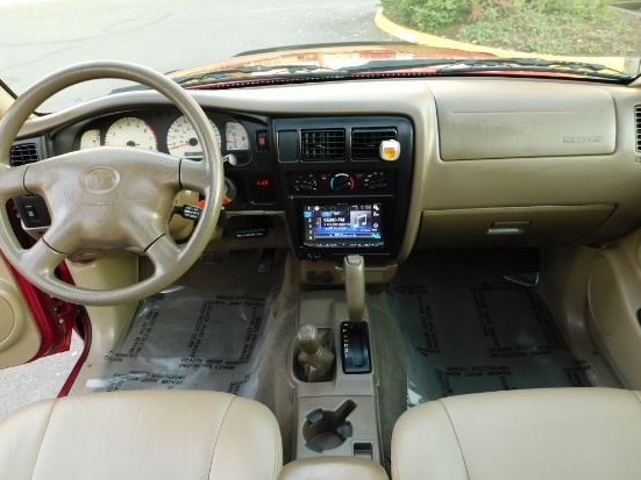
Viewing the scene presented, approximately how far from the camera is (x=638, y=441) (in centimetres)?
117

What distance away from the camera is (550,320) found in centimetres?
228

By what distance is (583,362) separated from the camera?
2076 mm

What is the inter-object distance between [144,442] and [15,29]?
178 cm

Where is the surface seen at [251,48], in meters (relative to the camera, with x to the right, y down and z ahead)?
(-0.23, -0.64, 1.85)

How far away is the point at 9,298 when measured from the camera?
1.84 metres

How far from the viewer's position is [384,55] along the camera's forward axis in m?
1.74

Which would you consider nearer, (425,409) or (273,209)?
(425,409)

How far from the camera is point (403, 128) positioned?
5.12 feet

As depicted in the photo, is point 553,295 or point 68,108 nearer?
point 68,108

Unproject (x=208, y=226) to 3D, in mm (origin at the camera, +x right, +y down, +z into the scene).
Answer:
(-245, -30, 1198)

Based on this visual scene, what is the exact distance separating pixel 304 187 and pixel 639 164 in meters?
0.99

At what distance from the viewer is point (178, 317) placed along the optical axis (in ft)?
7.75

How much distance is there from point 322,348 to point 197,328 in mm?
811

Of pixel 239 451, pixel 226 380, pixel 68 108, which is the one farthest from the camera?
pixel 226 380

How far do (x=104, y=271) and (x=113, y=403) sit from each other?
0.86m

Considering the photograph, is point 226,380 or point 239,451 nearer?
point 239,451

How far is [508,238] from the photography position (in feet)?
6.51

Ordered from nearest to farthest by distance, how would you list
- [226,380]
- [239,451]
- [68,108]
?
1. [239,451]
2. [68,108]
3. [226,380]

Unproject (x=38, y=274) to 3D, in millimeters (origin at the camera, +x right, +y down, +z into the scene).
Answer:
(-631, 78, 1210)

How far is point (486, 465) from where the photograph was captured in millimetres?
1149

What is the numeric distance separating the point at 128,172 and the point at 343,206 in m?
0.70

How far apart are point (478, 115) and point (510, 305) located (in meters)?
1.05
